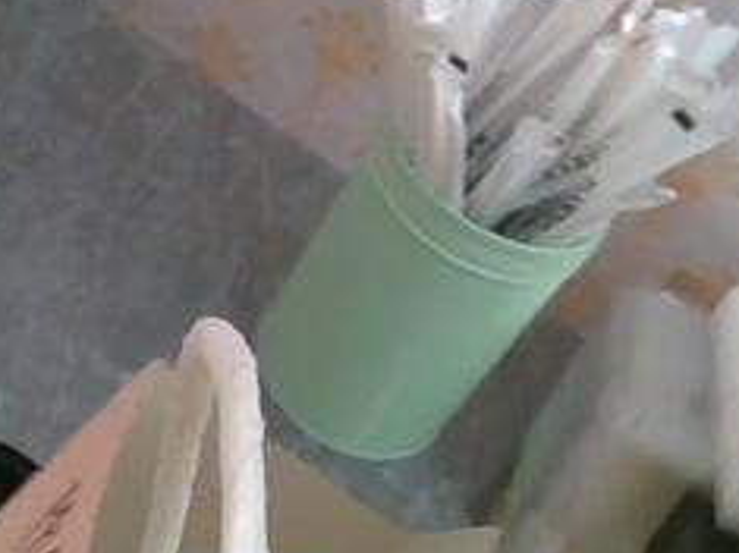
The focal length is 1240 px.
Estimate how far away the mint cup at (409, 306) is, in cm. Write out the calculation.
Real span ≈ 9.8 cm
Endpoints: (311, 241), (495, 363)
Span in pixels = √((495 − 311)² + (363 − 241)²) = 221 px
Depth = focal length × real span / span in pixels = 1240 × 9.8 / 221 = 55.0 cm
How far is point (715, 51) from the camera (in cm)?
48.3
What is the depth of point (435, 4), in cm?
47.0
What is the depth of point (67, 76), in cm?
71.1
